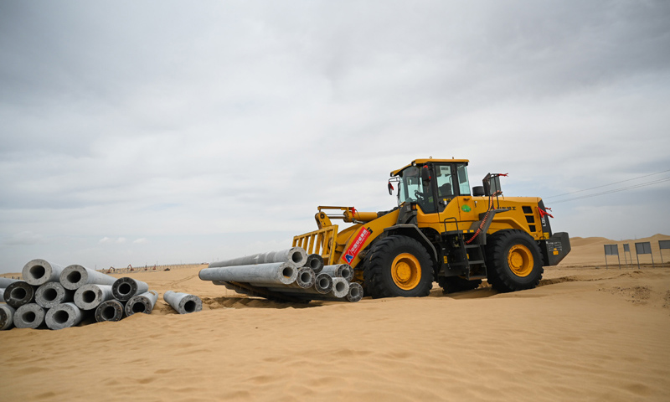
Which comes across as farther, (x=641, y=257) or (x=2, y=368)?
(x=641, y=257)

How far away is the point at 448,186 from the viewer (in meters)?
10.6

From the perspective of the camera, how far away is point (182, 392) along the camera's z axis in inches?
123

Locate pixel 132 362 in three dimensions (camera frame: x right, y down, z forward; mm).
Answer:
(-2246, 1790, 4285)

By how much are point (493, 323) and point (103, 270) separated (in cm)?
7209

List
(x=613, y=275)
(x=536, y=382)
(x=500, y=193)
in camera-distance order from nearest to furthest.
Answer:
1. (x=536, y=382)
2. (x=500, y=193)
3. (x=613, y=275)

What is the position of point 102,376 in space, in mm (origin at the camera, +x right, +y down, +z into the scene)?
(-2237, 1689, 3715)

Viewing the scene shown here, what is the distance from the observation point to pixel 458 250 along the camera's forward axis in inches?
394

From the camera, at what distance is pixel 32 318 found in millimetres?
7195

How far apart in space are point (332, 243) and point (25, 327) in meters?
6.24

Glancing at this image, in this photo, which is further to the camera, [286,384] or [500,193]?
[500,193]

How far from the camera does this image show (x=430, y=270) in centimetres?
919

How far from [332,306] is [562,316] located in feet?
13.0

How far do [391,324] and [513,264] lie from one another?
6479mm

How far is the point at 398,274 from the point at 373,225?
133 cm

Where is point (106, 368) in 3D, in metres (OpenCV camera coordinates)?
(-2.40, 1.76, 4.05)

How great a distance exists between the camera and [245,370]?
11.8ft

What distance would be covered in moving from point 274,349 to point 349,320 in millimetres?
2001

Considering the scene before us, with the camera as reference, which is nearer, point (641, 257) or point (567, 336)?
point (567, 336)

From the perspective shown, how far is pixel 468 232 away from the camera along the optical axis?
10.2 m

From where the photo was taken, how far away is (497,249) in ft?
33.0

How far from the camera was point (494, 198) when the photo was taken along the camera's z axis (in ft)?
36.4

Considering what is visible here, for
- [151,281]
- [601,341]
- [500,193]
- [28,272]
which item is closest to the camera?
[601,341]
